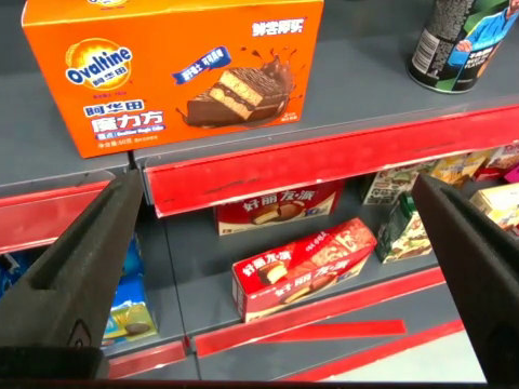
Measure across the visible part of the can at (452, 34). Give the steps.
True size ≈ 6.6 cm
Edges: (427, 24), (494, 51)
Size in the image = √((494 - 427)² + (51 - 24)²) = 72 px
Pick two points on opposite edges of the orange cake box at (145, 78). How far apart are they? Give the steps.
True size ≈ 18.0 cm
Edges: (44, 78), (307, 78)
Size in the image = 307 - 44 = 263 px
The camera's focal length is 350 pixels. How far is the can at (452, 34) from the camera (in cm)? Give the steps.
Distance from the camera = focal length · true size / size in the image = 350 · 6.6 / 72 = 32.1 cm
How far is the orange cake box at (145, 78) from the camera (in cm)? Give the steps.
Distance from the camera = focal length · true size / size in the image = 350 · 18.0 / 263 = 24.0 cm
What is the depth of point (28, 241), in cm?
27.1
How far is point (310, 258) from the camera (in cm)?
57.5
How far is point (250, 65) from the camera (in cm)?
25.1
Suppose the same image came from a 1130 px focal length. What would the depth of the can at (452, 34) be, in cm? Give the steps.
Distance from the camera = focal length · true size / size in the image = 1130 · 6.6 / 72 = 103.6 cm
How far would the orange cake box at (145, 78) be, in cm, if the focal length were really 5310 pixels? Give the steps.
Distance from the camera = focal length · true size / size in the image = 5310 · 18.0 / 263 = 363.4 cm
